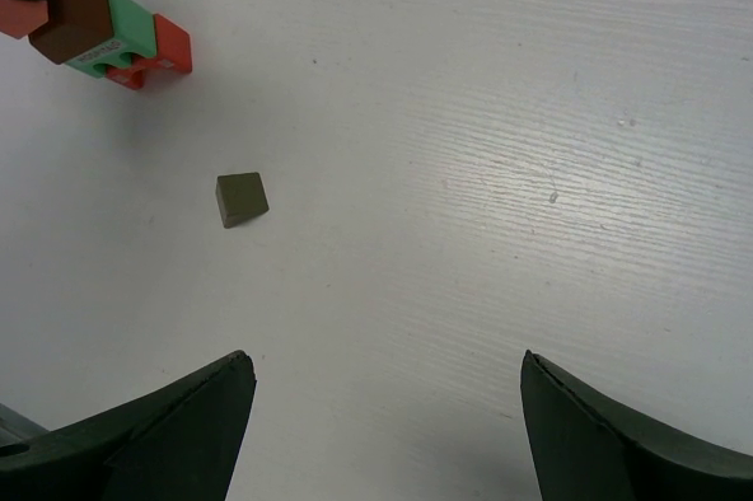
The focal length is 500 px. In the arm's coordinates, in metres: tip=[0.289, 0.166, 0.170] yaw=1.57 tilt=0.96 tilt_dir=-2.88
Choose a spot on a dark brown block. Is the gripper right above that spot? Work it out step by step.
Dark brown block: pixel (242, 193)
Spot straight below the gripper: (488, 343)
Gap right in the picture: about -0.167 m
Gap up in the picture: about 0.100 m
Picture right, in the arm's axes = (cos(yaw), sin(yaw)) = (cos(1.57), sin(1.57)) = (0.001, 1.000)
Picture up, in the arm's axes = (-sin(yaw), cos(yaw)) = (-1.000, 0.001)
Move = gap right * picture right + gap up * picture up = -0.167 * (0.001, 1.000) + 0.100 * (-1.000, 0.001) = (-0.100, -0.167) m
New position = tip + move = (0.289, 0.166) + (-0.100, -0.167) = (0.189, -0.001) m
Distance to move = sqrt((-0.100)^2 + (-0.167)^2) = 0.195 m
Lined up (within 0.02 m)? 0.195 >= 0.02, so no
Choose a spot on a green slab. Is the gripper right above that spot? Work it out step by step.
Green slab: pixel (134, 27)
Spot straight below the gripper: (488, 343)
Gap right in the picture: about -0.222 m
Gap up in the picture: about 0.205 m
Picture right, in the arm's axes = (cos(yaw), sin(yaw)) = (cos(1.57), sin(1.57)) = (0.001, 1.000)
Picture up, in the arm's axes = (-sin(yaw), cos(yaw)) = (-1.000, 0.001)
Move = gap right * picture right + gap up * picture up = -0.222 * (0.001, 1.000) + 0.205 * (-1.000, 0.001) = (-0.205, -0.222) m
New position = tip + move = (0.289, 0.166) + (-0.205, -0.222) = (0.084, -0.056) m
Distance to move = sqrt((-0.205)^2 + (-0.222)^2) = 0.302 m
Lined up (within 0.02 m)? 0.302 >= 0.02, so no
